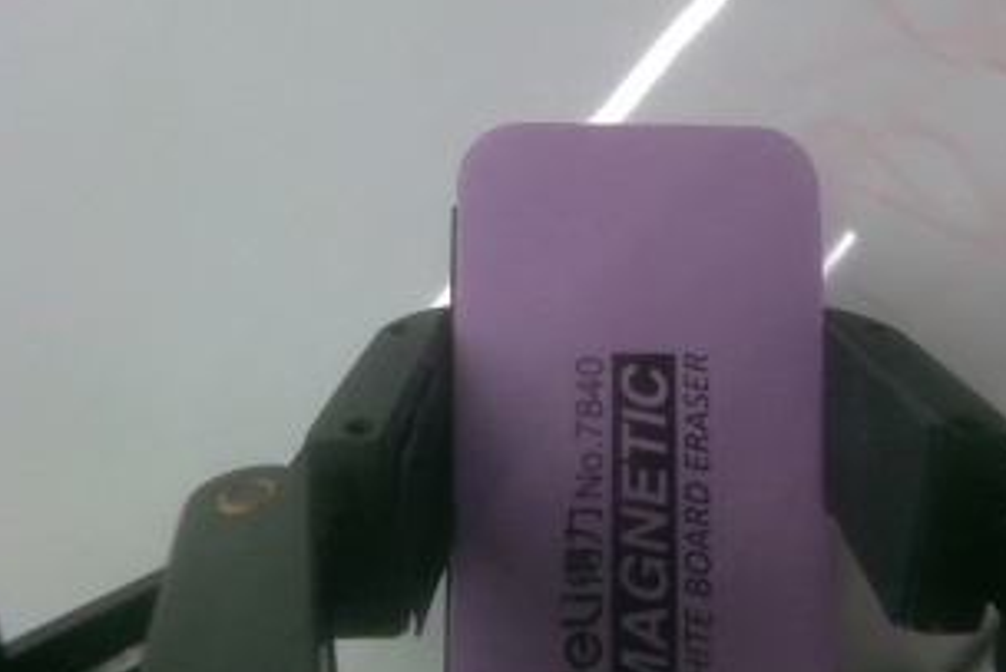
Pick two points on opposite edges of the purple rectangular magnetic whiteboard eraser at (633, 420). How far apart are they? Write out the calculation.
Real size ≈ 4.2 cm
Opposite edges: (458, 420), (819, 420)
Size in the image = 819 − 458 = 361 px
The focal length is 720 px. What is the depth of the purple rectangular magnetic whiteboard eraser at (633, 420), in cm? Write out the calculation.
Distance from the camera = focal length × real size / size in the image = 720 × 4.2 / 361 = 8.4 cm
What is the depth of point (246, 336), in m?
0.128
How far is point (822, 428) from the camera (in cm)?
8.4
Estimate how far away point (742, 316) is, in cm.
8.6
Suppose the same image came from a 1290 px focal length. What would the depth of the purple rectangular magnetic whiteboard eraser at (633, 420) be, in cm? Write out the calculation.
Distance from the camera = focal length × real size / size in the image = 1290 × 4.2 / 361 = 15.0 cm
